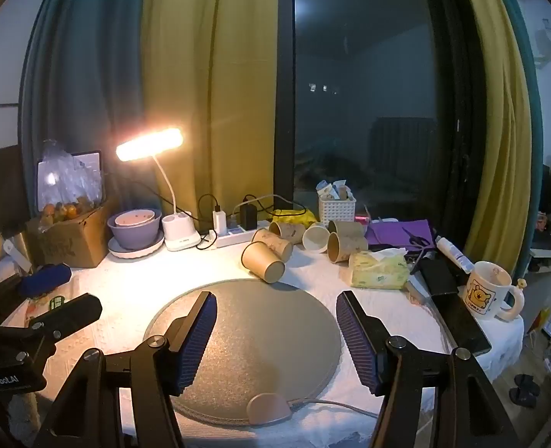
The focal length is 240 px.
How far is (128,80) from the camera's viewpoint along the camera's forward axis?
45.6 centimetres

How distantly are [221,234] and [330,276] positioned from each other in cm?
31.9

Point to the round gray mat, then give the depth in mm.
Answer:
(260, 327), 354 mm

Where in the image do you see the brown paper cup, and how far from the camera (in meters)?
(262, 262), 0.461 meters

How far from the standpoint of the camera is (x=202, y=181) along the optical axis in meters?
0.65

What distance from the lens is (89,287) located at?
0.40 metres

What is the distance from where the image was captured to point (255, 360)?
0.29 metres

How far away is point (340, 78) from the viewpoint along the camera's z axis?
685 mm

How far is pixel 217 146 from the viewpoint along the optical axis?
0.61 meters

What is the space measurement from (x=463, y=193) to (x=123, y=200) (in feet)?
4.46

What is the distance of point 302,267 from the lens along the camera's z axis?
0.53 meters

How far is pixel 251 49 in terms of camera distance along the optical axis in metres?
0.48

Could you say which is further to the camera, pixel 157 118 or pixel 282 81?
pixel 282 81

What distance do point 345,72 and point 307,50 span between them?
6.28 inches

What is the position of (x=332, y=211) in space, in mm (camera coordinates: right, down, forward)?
(155, -35, 639)

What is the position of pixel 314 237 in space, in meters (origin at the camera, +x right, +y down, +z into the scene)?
(0.100, 0.033, 0.603)

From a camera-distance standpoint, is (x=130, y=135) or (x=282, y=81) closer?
(x=130, y=135)

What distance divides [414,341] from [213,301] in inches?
13.74
